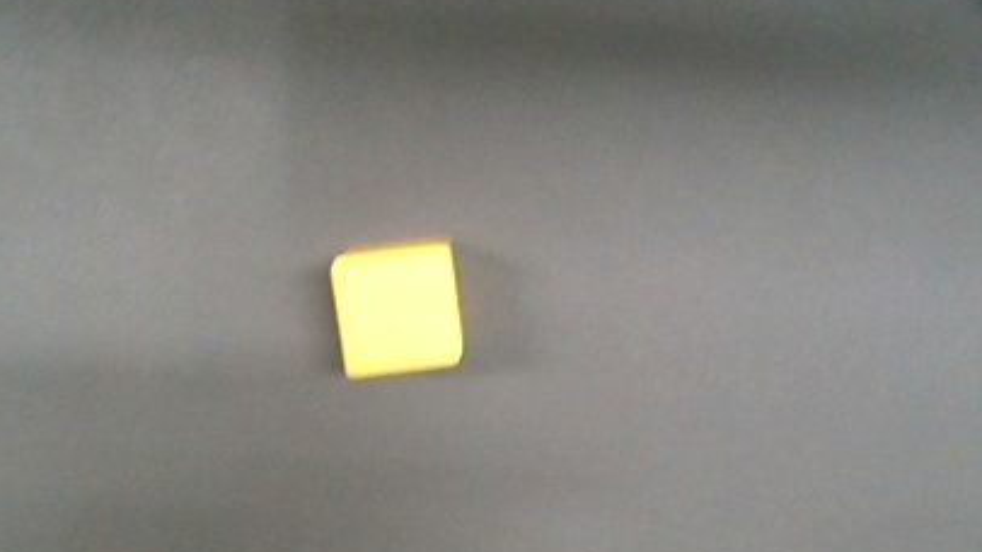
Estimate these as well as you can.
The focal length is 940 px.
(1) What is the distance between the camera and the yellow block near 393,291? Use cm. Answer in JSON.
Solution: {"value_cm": 39.1}
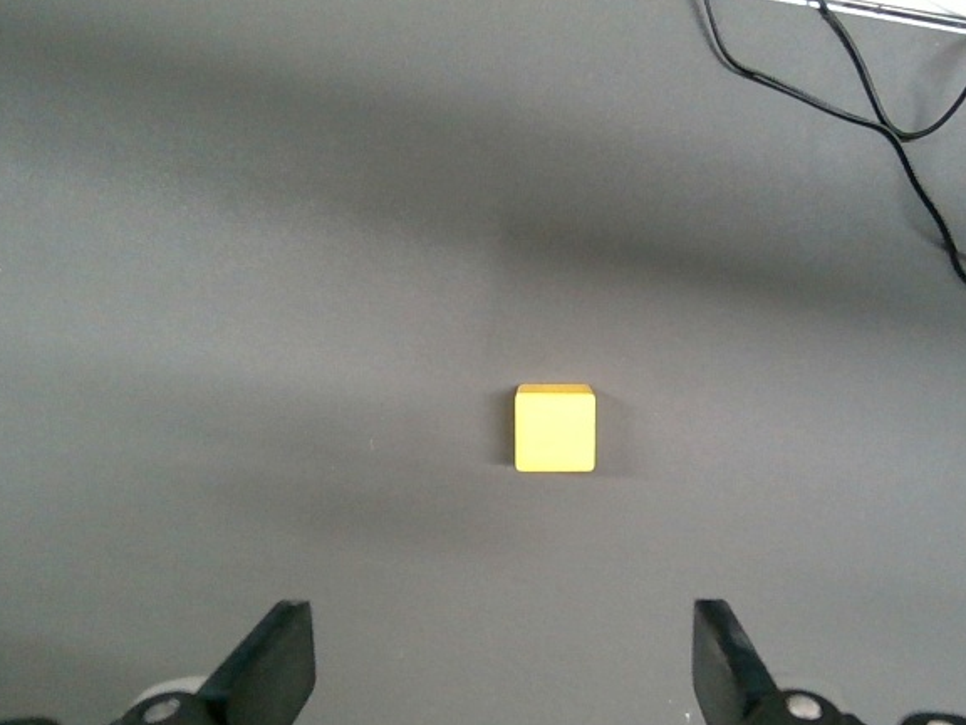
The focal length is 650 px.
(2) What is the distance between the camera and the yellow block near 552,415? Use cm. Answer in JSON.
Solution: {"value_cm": 40.6}
